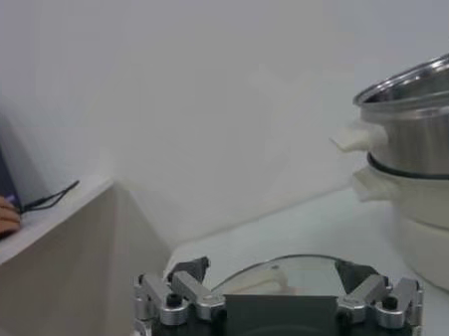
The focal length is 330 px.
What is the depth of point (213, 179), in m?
0.712
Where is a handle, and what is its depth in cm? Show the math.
Pixel: (361, 136)
Opposite edges: (333, 136), (386, 134)
Span in pixels = √((386 − 333)² + (136 − 134)²) = 53 px
True span ≈ 5.9 cm
Distance = focal length × true span / span in pixels = 330 × 5.9 / 53 = 36.7 cm
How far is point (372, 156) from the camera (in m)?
0.390
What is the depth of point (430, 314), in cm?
34.2
